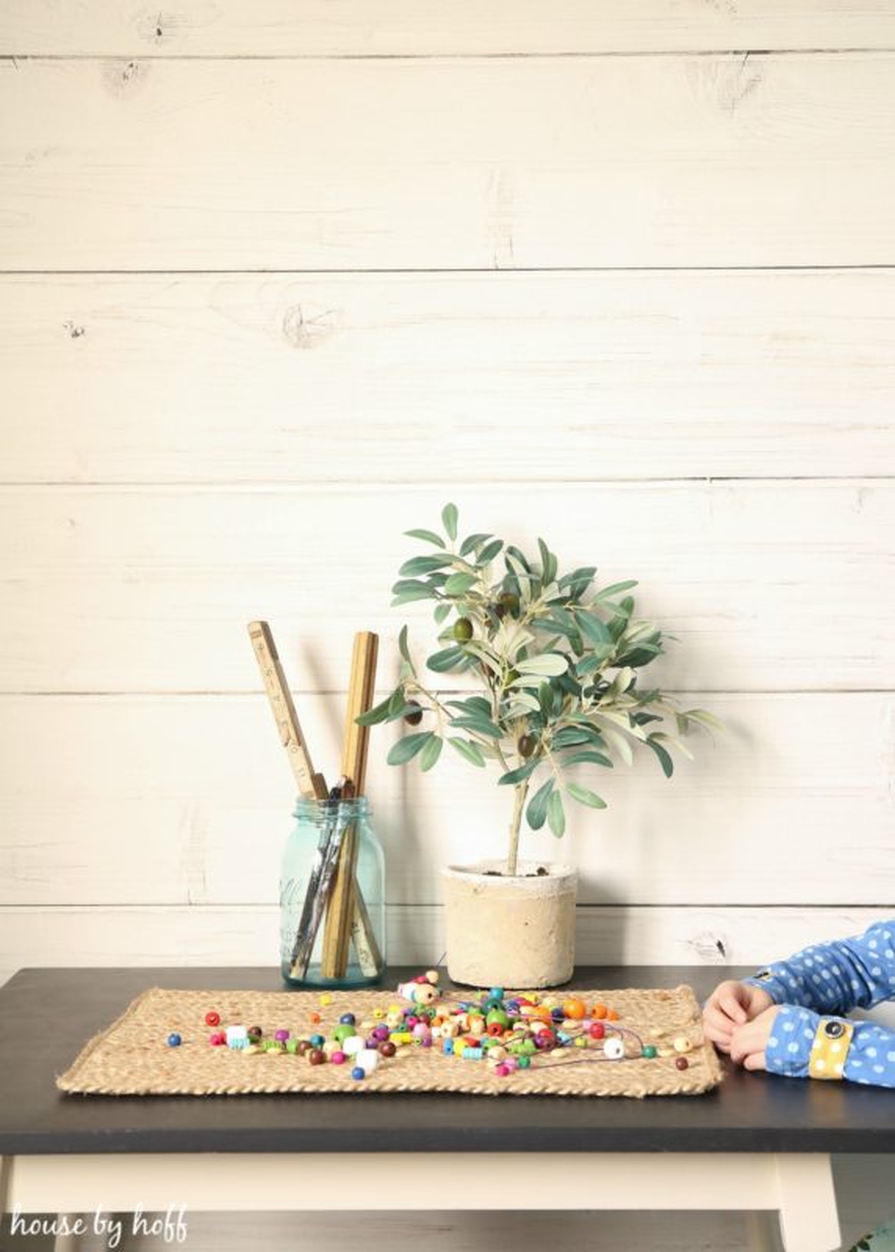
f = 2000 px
distance from camera to the blue glass mason jar = 1.84 m
the concrete planter pot z distance from camera = 1.78 m
depth at the yellow ruler at pixel x=285, y=711 = 1.87 m
the spot at x=867, y=46 z distance from camera = 1.97 m
